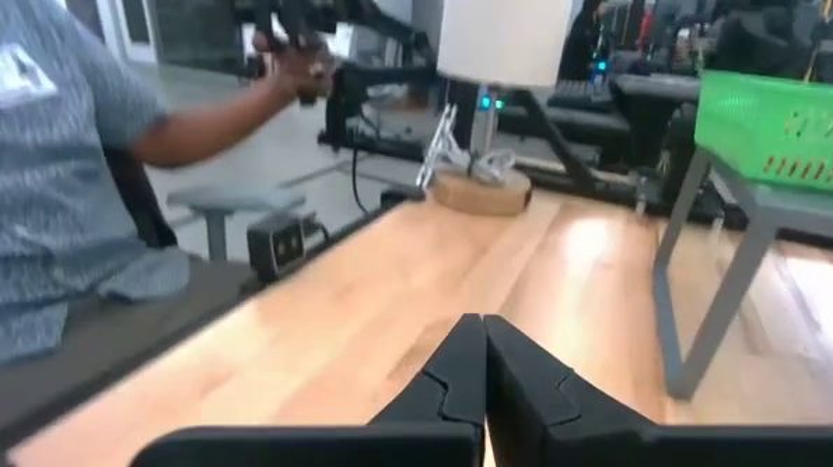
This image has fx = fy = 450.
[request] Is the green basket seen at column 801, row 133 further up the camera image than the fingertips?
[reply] Yes
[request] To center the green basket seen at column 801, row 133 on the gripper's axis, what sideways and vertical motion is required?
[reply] Right 19.9 cm; up 2.9 cm
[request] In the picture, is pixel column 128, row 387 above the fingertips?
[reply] No
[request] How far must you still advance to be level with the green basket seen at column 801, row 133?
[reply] About 17.7 cm
